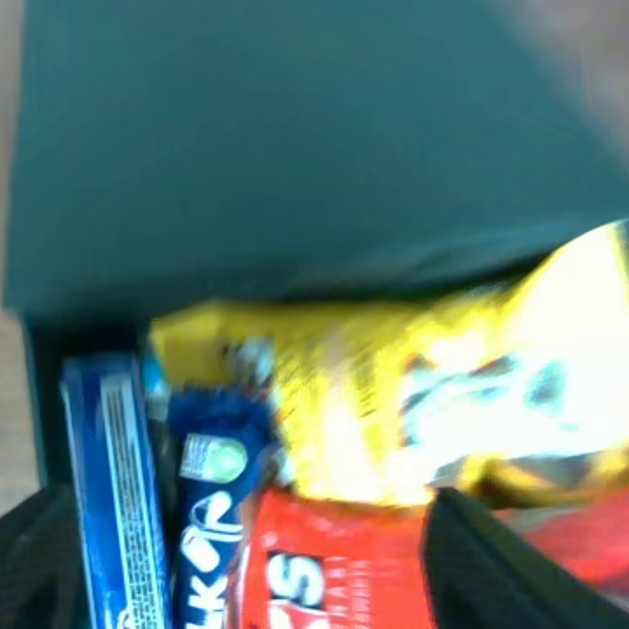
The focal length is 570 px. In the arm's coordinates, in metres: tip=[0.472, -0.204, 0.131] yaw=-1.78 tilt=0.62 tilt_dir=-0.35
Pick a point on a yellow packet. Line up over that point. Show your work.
Yellow packet: pixel (423, 392)
Spot straight below the gripper: (219, 469)
Error right in the image ~ 0.064 m
Error up in the image ~ 0.023 m
Image right, in the arm's axes = (cos(yaw), sin(yaw)) = (cos(-1.78), sin(-1.78)) = (-0.208, -0.978)
Image up, in the arm's axes = (-sin(yaw), cos(yaw)) = (0.978, -0.208)
Move = error right * image right + error up * image up = 0.064 * (-0.208, -0.978) + 0.023 * (0.978, -0.208) = (0.009, -0.067) m
Goal = tip + move = (0.472, -0.204) + (0.009, -0.067) = (0.481, -0.271) m
Length of the move = sqrt(0.009**2 + (-0.067)**2) = 0.068 m
Lined up to begin with (within 0.02 m)? 0.068 >= 0.02, so no
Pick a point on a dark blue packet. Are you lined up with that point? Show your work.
Dark blue packet: pixel (217, 420)
Spot straight below the gripper: (219, 469)
Error right in the image ~ -0.001 m
Error up in the image ~ 0.014 m
Image right, in the arm's axes = (cos(yaw), sin(yaw)) = (cos(-1.78), sin(-1.78)) = (-0.208, -0.978)
Image up, in the arm's axes = (-sin(yaw), cos(yaw)) = (0.978, -0.208)
Move = error right * image right + error up * image up = -0.001 * (-0.208, -0.978) + 0.014 * (0.978, -0.208) = (0.014, -0.002) m
Goal = tip + move = (0.472, -0.204) + (0.014, -0.002) = (0.486, -0.206) m
Length of the move = sqrt(0.014**2 + (-0.002)**2) = 0.014 m
Lined up (within 0.02 m)? 0.014 < 0.02, so yes
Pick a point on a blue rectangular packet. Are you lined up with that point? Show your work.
Blue rectangular packet: pixel (100, 383)
Spot straight below the gripper: (219, 469)
Error right in the image ~ -0.035 m
Error up in the image ~ 0.024 m
Image right, in the arm's axes = (cos(yaw), sin(yaw)) = (cos(-1.78), sin(-1.78)) = (-0.208, -0.978)
Image up, in the arm's axes = (-sin(yaw), cos(yaw)) = (0.978, -0.208)
Move = error right * image right + error up * image up = -0.035 * (-0.208, -0.978) + 0.024 * (0.978, -0.208) = (0.031, 0.029) m
Goal = tip + move = (0.472, -0.204) + (0.031, 0.029) = (0.503, -0.175) m
Length of the move = sqrt(0.031**2 + 0.029**2) = 0.042 m
Lined up (within 0.02 m)? 0.042 >= 0.02, so no
